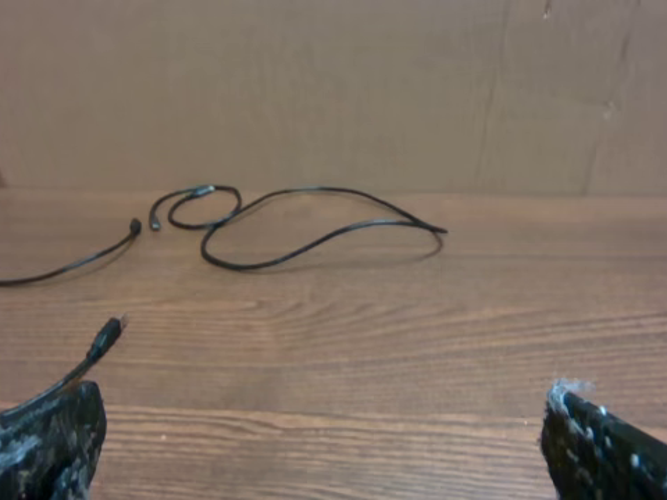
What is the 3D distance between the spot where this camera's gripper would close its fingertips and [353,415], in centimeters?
21.7

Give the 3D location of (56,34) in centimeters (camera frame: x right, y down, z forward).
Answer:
(-33.6, -26.2, 54.0)

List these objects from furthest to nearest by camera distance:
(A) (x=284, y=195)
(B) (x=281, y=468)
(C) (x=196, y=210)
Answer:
(A) (x=284, y=195) → (C) (x=196, y=210) → (B) (x=281, y=468)

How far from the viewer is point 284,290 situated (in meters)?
0.421

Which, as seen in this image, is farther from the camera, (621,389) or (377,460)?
(621,389)

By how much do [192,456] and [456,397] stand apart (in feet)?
0.577

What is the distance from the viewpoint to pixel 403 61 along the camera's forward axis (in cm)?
54.0

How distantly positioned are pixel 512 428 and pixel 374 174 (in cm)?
39.2

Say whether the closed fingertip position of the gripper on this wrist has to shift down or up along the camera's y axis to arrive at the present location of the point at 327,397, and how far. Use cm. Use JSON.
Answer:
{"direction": "down", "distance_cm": 6.8}

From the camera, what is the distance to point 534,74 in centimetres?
54.0

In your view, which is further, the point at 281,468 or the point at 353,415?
the point at 353,415

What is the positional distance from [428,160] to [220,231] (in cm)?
28.4

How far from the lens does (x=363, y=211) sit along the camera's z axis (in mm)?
566

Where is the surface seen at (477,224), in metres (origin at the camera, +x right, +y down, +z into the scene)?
(0.170, -0.030, 0.535)

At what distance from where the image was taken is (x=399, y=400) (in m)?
0.308

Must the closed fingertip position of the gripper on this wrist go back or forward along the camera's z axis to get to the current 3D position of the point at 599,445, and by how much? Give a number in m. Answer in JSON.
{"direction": "back", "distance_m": 0.019}

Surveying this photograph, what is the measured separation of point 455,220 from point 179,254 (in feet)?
1.049

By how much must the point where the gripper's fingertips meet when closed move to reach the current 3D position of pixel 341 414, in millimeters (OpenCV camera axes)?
(7, 75, 204)

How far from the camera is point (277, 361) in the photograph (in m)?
0.341

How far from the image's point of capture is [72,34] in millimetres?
539

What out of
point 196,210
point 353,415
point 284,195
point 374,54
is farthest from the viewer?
point 284,195

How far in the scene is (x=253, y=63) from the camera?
0.548 m

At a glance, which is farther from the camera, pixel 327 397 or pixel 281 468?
pixel 327 397

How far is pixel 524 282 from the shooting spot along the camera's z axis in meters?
0.430

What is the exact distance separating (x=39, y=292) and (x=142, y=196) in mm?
221

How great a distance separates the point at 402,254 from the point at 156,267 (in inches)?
9.95

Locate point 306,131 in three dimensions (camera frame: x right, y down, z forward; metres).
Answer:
(-0.035, -0.154, 0.585)
